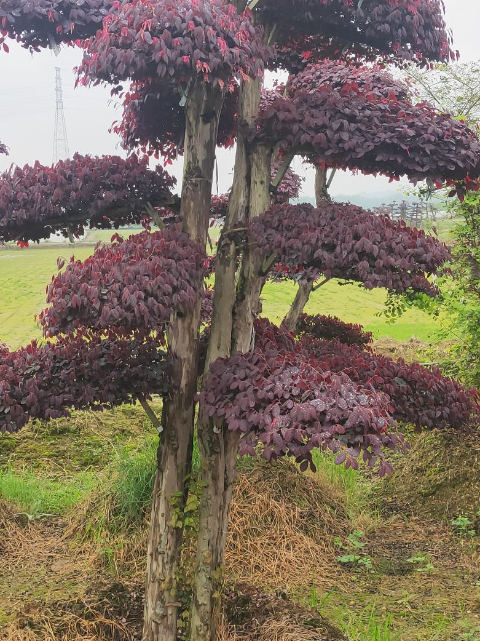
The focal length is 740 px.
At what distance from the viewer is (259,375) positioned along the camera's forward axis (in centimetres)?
341

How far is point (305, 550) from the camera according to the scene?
6935mm

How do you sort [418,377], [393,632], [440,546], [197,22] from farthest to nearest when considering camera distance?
[440,546] → [393,632] → [418,377] → [197,22]

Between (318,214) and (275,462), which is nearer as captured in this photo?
(318,214)

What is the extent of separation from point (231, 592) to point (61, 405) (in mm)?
1942

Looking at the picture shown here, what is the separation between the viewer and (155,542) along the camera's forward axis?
4167mm

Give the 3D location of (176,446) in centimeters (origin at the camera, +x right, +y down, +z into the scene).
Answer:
(-35, 67, 408)

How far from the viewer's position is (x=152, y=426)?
10727mm

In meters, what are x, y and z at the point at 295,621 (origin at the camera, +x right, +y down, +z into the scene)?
(0.32, 1.74, 4.52)

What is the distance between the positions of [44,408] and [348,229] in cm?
171

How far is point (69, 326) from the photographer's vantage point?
10.3ft

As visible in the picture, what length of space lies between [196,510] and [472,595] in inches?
123

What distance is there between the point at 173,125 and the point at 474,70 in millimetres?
8274

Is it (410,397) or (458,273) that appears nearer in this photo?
(410,397)

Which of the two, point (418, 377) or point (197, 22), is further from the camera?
point (418, 377)

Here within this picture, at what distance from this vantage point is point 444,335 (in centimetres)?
835

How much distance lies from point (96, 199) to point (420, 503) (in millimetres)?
5976

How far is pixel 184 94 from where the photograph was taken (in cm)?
348

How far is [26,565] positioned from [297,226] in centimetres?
476

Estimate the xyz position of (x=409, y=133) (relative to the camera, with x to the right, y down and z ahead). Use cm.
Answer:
(76, -85, 329)

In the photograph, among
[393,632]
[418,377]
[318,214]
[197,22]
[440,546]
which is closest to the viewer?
[197,22]

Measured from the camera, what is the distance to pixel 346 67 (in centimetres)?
366

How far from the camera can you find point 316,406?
2890 mm
